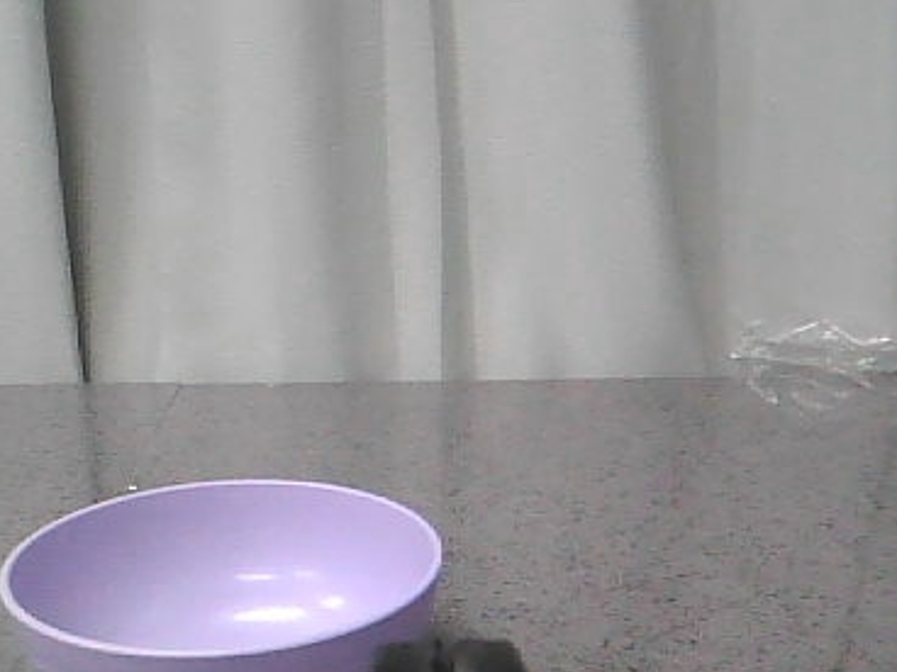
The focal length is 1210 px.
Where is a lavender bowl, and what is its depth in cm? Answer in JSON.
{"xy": [208, 624], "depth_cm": 41.7}
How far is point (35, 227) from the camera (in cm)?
76.1
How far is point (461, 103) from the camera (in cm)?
78.5
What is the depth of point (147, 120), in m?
0.776
